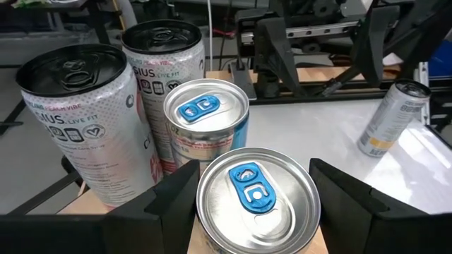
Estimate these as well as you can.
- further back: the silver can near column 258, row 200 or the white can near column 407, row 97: The white can
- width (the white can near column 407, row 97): 2.3 in
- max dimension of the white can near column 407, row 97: 6.2 in
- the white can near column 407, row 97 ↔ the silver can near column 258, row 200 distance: 16.1 in
